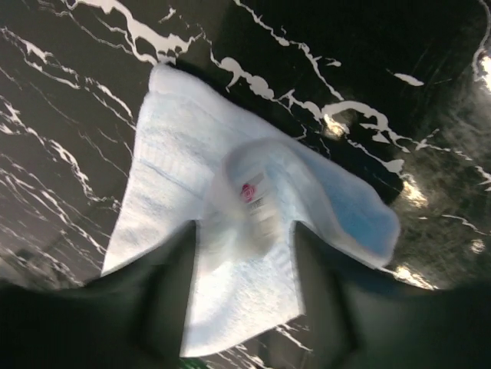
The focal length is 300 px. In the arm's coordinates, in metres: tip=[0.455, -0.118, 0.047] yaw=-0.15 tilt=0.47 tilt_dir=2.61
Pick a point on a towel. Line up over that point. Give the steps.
Towel: at (212, 164)
Going straight down, the gripper lands at: (257, 207)
Error right in the picture ≈ -0.033 m
Error up in the picture ≈ 0.012 m
Picture right, in the arm's axes = (cos(yaw), sin(yaw)) = (cos(-0.15), sin(-0.15)) = (0.989, -0.149)
Picture up, in the arm's axes = (-sin(yaw), cos(yaw)) = (0.149, 0.989)
Move = error right × picture right + error up × picture up = -0.033 × (0.989, -0.149) + 0.012 × (0.149, 0.989) = (-0.031, 0.017) m
Target = tip + move = (0.455, -0.118) + (-0.031, 0.017) = (0.424, -0.101) m
Distance to move = √((-0.031)² + 0.017²) = 0.035 m
Lined up before moving (within 0.02 m)? 0.035 ≥ 0.02, so no
